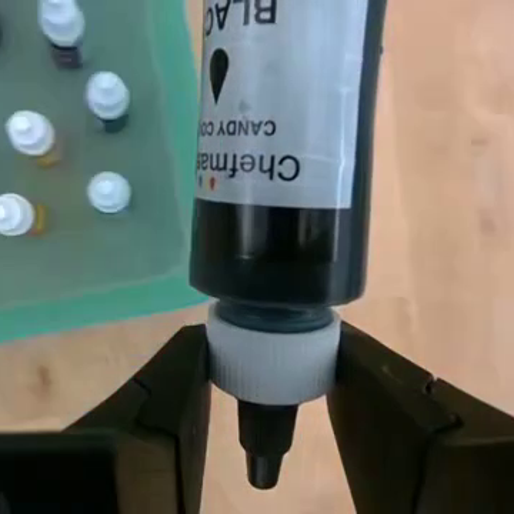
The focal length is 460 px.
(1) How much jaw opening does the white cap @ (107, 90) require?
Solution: approximately 1.8 centimetres
